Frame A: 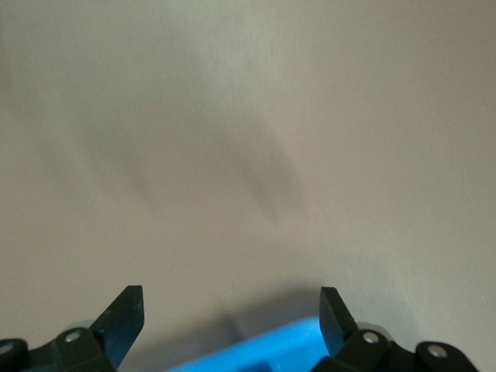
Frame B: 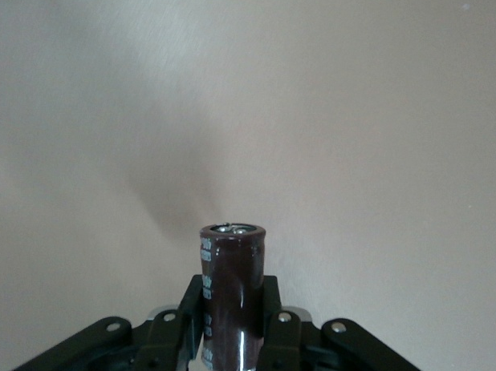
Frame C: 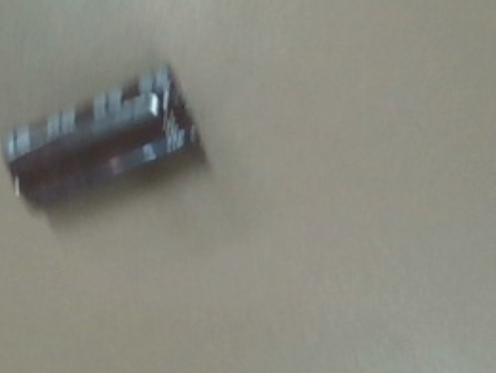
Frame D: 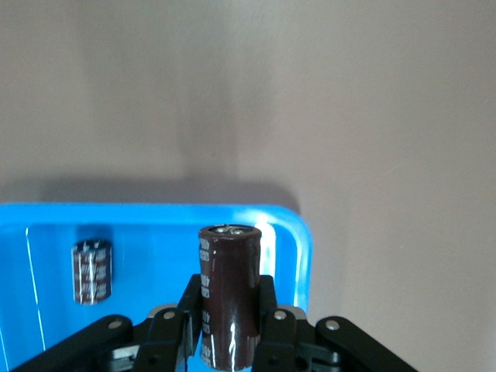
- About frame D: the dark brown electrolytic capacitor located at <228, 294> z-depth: 131 millimetres
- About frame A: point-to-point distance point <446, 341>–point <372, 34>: 247 millimetres
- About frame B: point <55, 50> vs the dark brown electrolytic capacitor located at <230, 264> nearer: the dark brown electrolytic capacitor located at <230, 264>
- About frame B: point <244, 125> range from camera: 217 millimetres
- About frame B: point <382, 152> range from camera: 235 millimetres
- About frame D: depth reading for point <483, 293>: 302 millimetres
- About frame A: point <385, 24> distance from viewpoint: 228 millimetres
